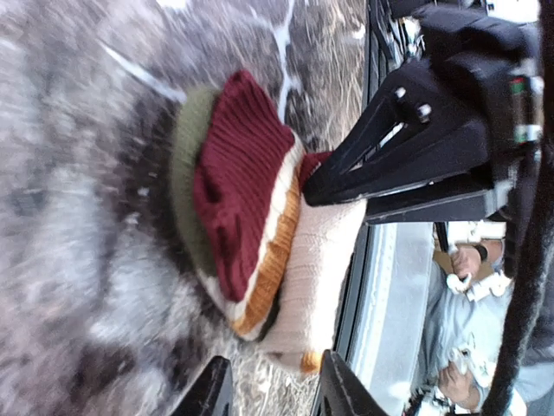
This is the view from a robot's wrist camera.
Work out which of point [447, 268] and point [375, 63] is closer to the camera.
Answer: point [375, 63]
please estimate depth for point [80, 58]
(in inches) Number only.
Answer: 2.5
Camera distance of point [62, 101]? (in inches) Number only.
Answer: 2.4
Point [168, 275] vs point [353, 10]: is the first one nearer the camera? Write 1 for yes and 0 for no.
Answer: 1
